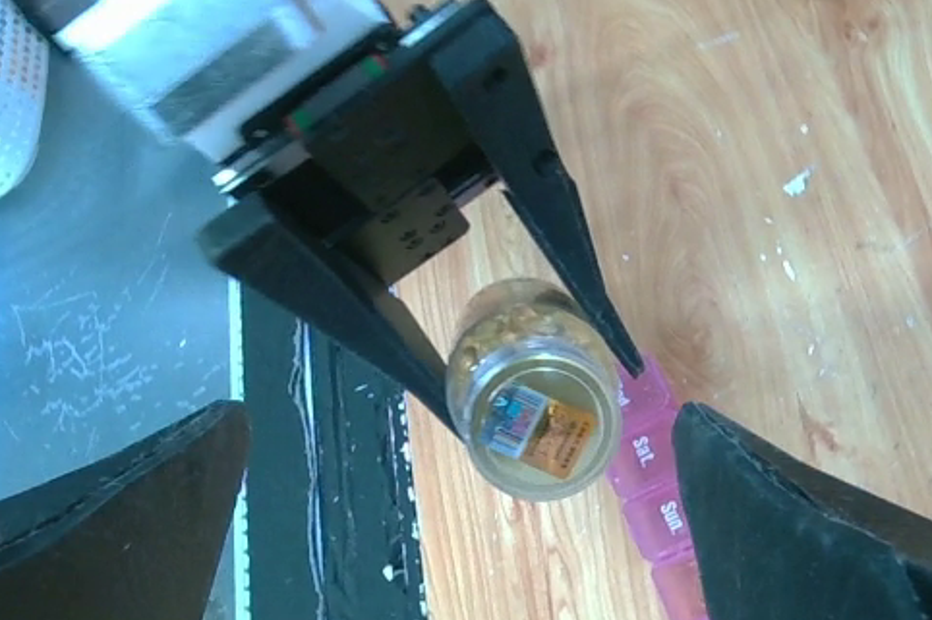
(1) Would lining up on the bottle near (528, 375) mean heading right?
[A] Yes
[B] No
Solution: [A]
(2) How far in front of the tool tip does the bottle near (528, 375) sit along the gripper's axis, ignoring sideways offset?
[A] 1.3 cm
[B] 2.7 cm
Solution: [B]
